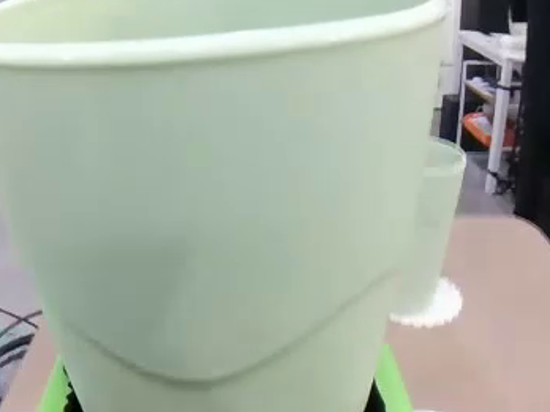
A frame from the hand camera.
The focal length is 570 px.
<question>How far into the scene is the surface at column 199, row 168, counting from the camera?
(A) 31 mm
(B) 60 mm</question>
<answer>(B) 60 mm</answer>
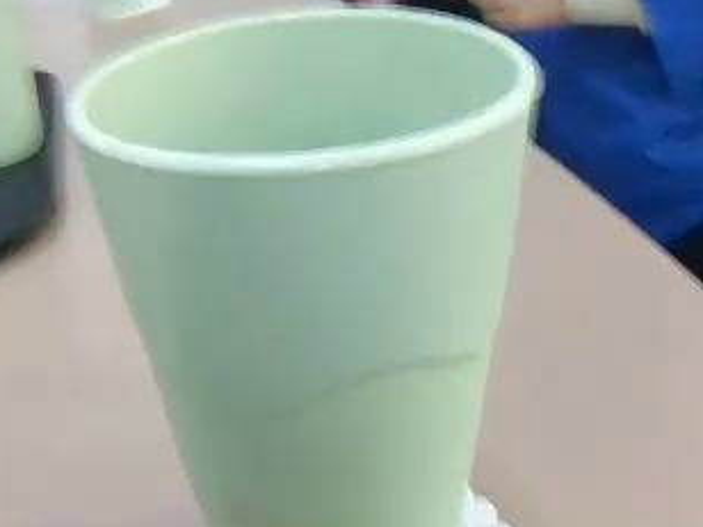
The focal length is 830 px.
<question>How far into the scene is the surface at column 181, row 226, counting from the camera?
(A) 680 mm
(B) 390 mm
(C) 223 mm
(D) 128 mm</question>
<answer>(D) 128 mm</answer>
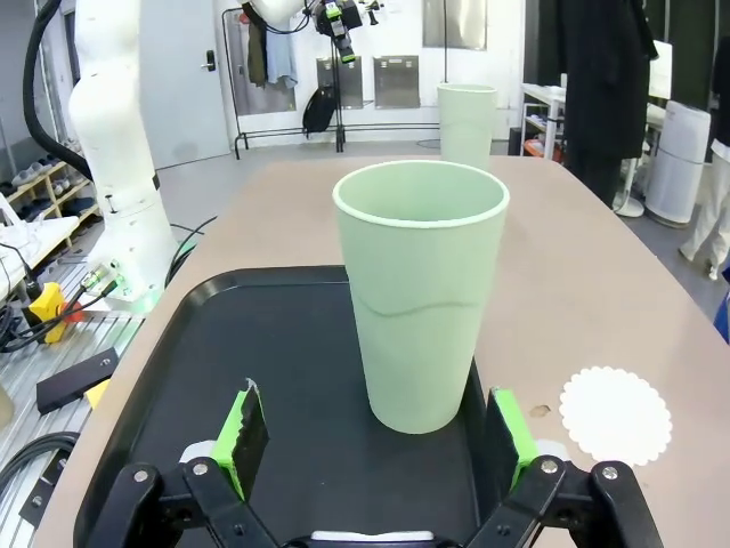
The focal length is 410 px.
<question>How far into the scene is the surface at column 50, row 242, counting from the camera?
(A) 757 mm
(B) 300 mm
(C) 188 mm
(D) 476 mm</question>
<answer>(A) 757 mm</answer>
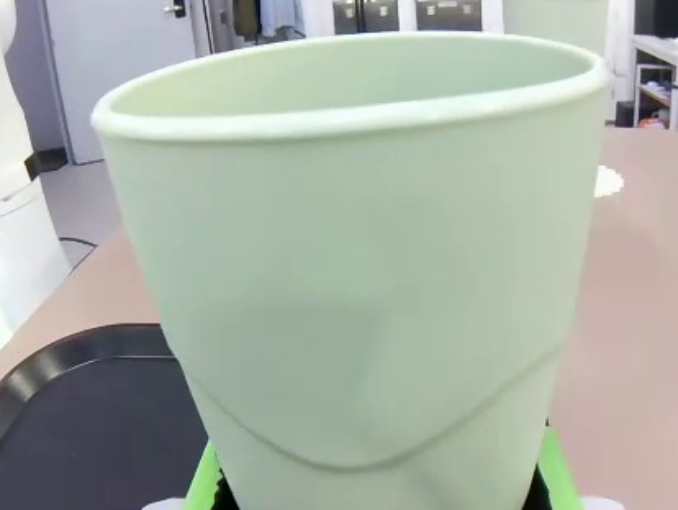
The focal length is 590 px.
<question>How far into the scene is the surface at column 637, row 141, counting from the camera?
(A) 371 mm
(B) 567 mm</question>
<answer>(B) 567 mm</answer>
